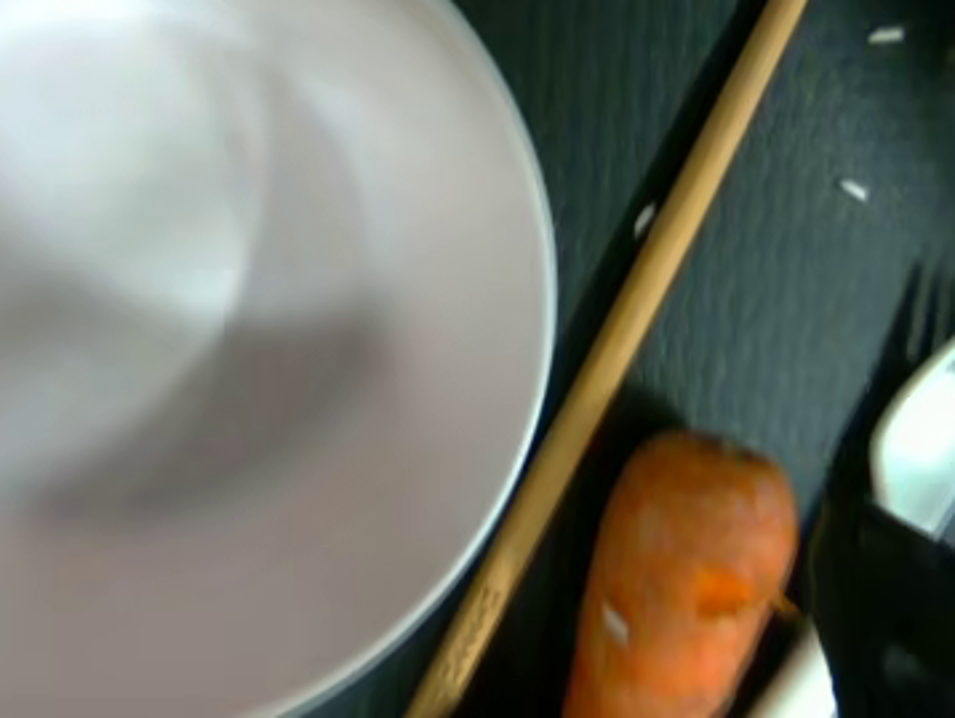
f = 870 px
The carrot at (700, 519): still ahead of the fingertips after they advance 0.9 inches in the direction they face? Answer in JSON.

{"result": true}

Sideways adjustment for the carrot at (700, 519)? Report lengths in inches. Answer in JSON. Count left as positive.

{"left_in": -2.2}

